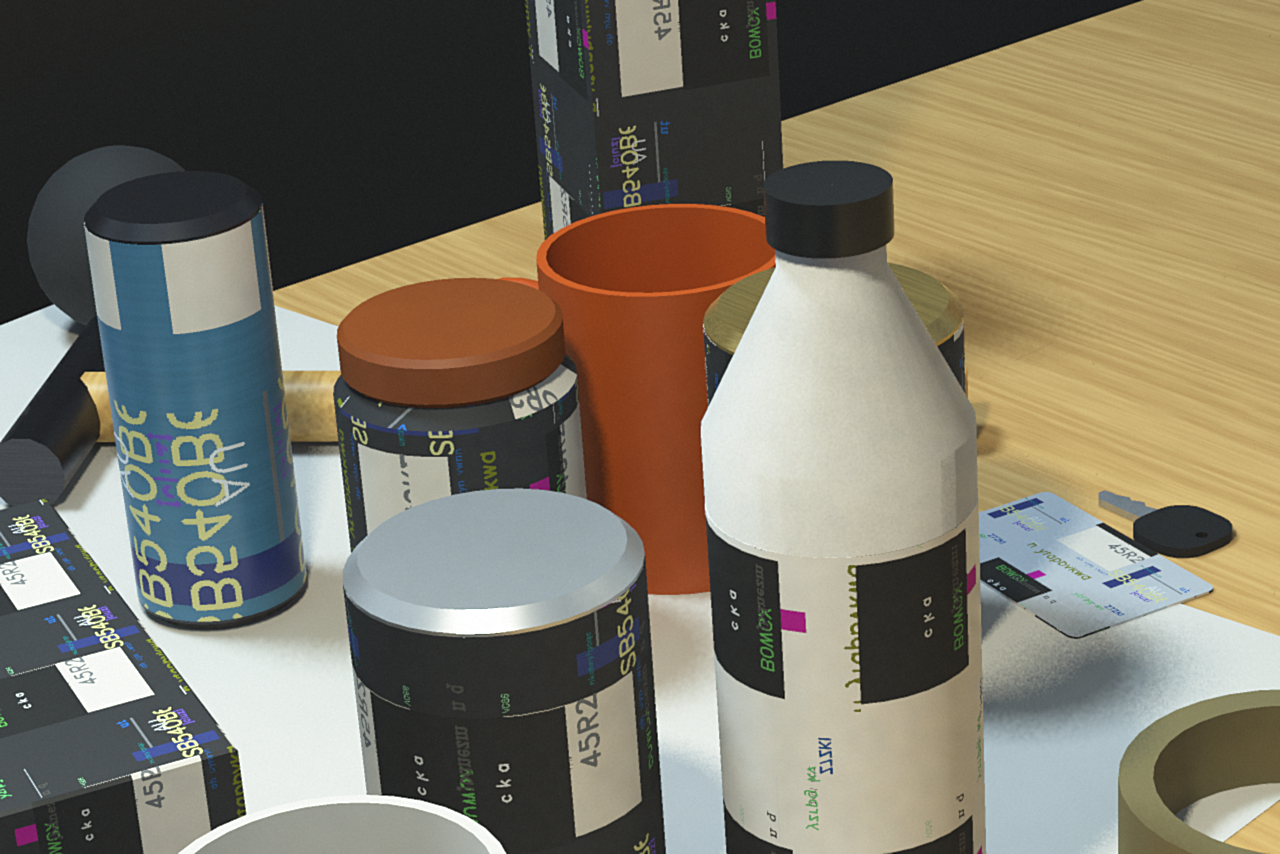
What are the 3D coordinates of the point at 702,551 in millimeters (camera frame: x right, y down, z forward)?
(19, 38, 987)

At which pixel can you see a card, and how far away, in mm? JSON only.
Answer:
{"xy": [1075, 567], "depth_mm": 990}

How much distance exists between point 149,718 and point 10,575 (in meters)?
0.09

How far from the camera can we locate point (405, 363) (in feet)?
2.97

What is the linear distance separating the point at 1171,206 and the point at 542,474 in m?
0.43

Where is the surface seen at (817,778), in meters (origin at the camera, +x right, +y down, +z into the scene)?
(0.043, 0.084, 0.770)

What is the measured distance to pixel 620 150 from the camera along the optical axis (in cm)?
111.1

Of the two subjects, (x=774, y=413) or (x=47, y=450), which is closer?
(x=774, y=413)

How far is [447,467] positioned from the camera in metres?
0.91

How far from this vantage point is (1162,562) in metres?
0.99

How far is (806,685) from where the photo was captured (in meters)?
0.76

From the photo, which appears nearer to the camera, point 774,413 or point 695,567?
point 774,413

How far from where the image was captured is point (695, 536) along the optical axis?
3.230 ft

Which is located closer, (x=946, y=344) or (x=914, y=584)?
(x=914, y=584)

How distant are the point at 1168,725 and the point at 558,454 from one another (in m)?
0.19

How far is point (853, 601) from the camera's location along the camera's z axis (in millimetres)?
749

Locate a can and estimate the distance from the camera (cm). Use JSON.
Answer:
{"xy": [197, 397], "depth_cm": 95.5}

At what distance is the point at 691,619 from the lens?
3.205 ft

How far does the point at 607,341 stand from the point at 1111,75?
1.727 ft
